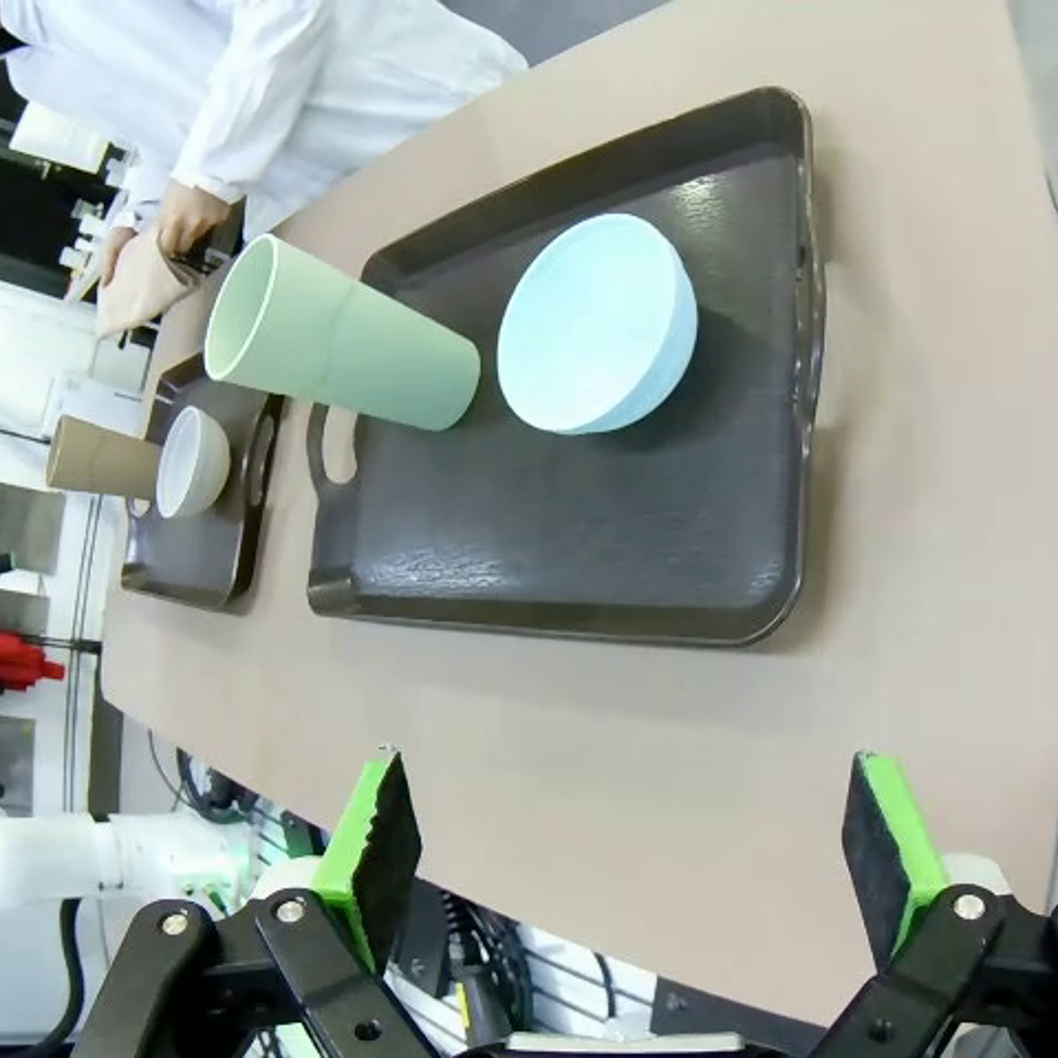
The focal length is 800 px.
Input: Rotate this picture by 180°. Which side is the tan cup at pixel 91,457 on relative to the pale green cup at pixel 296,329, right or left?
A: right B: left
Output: A: right
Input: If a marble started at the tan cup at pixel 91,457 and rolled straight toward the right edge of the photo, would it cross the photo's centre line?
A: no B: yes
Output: B: yes
